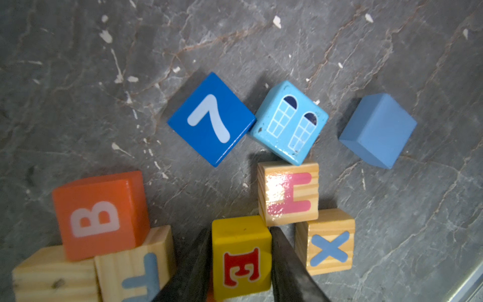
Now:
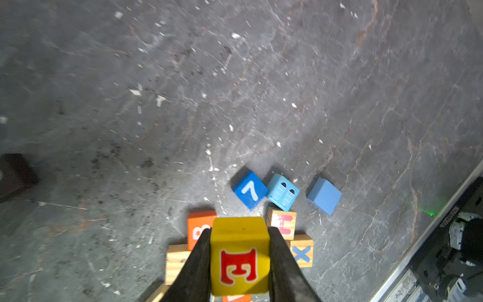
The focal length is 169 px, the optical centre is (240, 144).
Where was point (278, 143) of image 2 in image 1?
[277, 20]
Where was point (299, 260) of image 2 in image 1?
[327, 260]
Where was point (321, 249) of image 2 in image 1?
[364, 232]
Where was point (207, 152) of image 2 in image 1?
[104, 36]
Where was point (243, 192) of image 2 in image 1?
[192, 122]
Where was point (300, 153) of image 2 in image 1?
[325, 43]
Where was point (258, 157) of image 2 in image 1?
[230, 50]
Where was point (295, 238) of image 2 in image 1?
[320, 218]
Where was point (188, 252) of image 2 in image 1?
[68, 266]
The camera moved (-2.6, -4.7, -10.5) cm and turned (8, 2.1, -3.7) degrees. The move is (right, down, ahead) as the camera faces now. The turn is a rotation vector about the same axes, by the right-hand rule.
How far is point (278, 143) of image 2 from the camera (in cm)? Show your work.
In image 1: (277, 20)
Lens distortion: small, but non-square pixels can throw off triangulation
Estimated depth: about 20.4 cm
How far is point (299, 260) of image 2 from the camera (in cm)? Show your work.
In image 1: (327, 260)
Lens distortion: small, but non-square pixels can throw off triangulation
Estimated depth: about 19.2 cm
